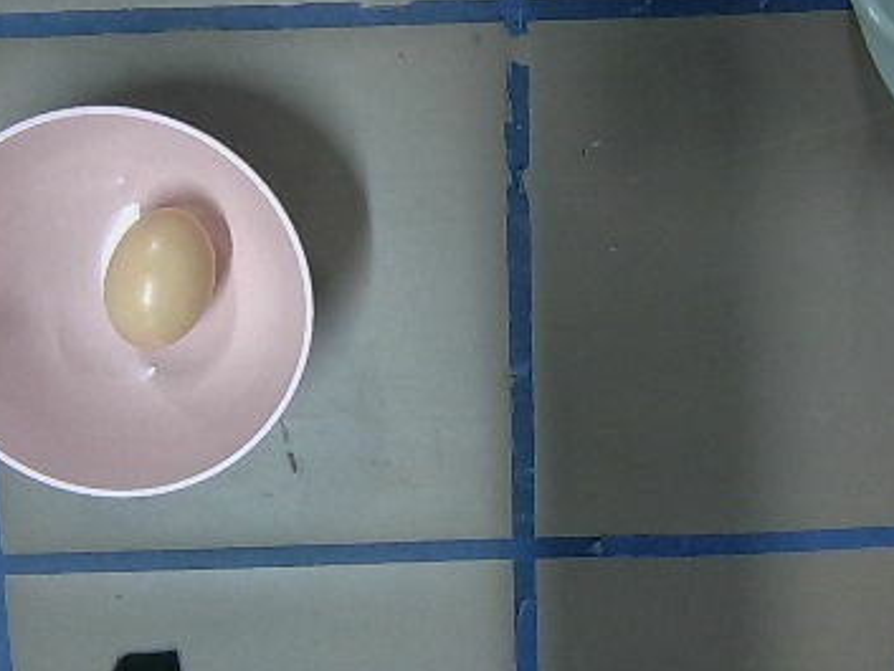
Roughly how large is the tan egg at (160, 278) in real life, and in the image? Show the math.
True span ≈ 4.8 cm
Edges: (115, 324), (204, 234)
Apparent span = √((204 - 115)² + (324 - 234)²) = 127 px
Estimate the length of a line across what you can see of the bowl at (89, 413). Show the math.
True span ≈ 14.5 cm
Edges: (112, 107), (112, 495)
Apparent span = 495 - 107 = 388 px
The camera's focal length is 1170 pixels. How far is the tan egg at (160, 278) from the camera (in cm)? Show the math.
Depth = focal length · true span / apparent span = 1170 · 4.8 / 127 = 44.2 cm
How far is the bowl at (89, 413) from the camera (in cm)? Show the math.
Depth = focal length · true span / apparent span = 1170 · 14.5 / 388 = 43.7 cm
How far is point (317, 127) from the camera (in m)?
0.464
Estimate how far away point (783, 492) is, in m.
0.500
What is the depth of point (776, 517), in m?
0.502
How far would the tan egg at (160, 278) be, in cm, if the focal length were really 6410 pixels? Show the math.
Depth = focal length · true span / apparent span = 6410 · 4.8 / 127 = 242.3 cm
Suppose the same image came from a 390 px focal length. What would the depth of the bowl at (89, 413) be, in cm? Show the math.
Depth = focal length · true span / apparent span = 390 · 14.5 / 388 = 14.6 cm
